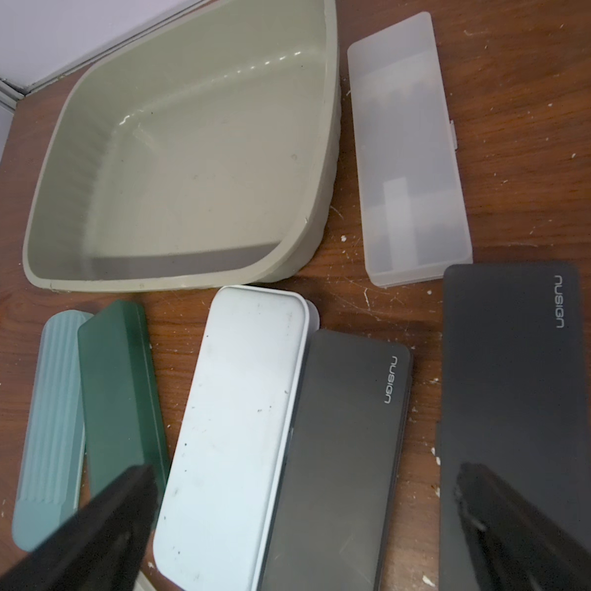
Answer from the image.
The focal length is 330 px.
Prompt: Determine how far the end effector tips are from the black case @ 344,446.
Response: Looks like 123 mm.

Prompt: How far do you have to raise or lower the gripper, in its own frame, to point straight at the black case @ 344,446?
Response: The gripper should go 83 mm down.

